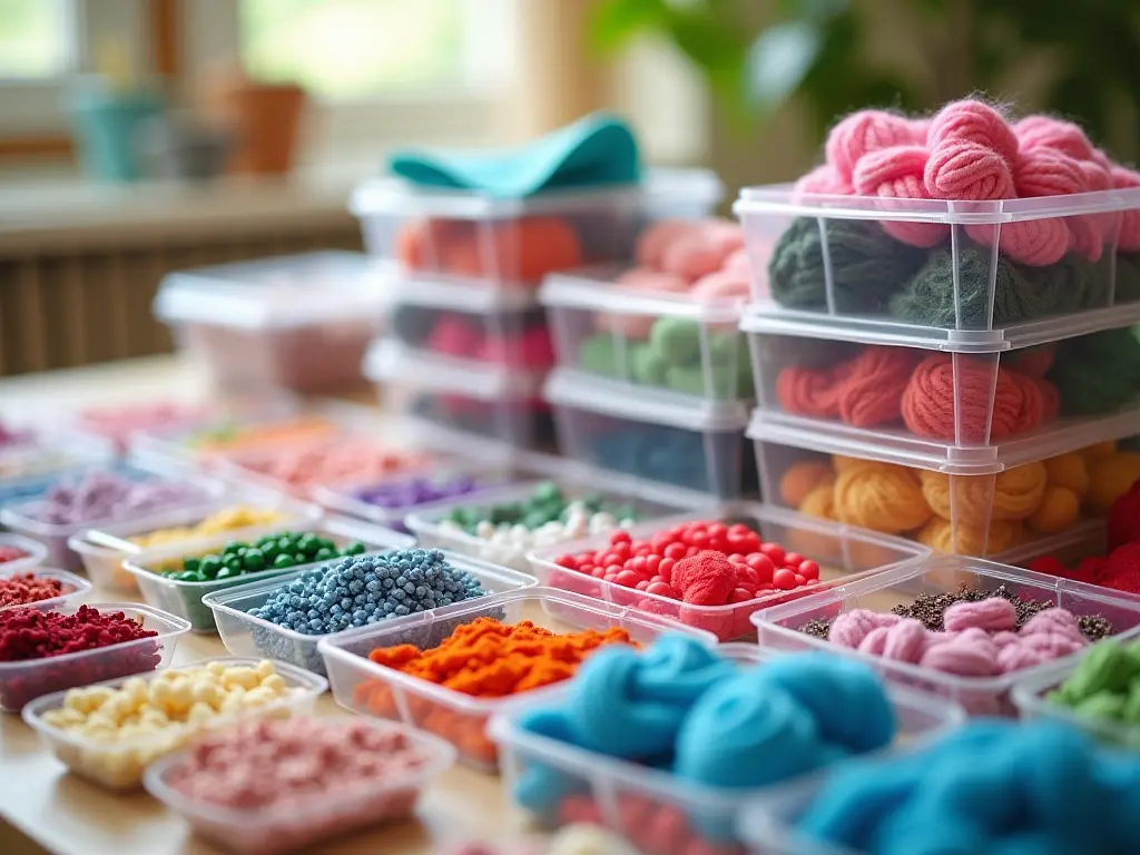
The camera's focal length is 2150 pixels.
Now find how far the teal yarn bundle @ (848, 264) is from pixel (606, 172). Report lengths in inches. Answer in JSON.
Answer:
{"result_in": 11.9}
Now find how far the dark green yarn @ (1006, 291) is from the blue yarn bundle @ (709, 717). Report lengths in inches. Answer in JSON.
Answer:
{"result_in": 12.7}
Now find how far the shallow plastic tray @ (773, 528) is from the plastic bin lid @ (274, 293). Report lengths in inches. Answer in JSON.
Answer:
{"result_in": 22.5}
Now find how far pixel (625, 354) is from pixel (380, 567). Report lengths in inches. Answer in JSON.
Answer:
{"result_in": 11.0}
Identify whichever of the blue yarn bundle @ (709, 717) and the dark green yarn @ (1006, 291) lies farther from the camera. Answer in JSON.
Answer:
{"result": "dark green yarn"}
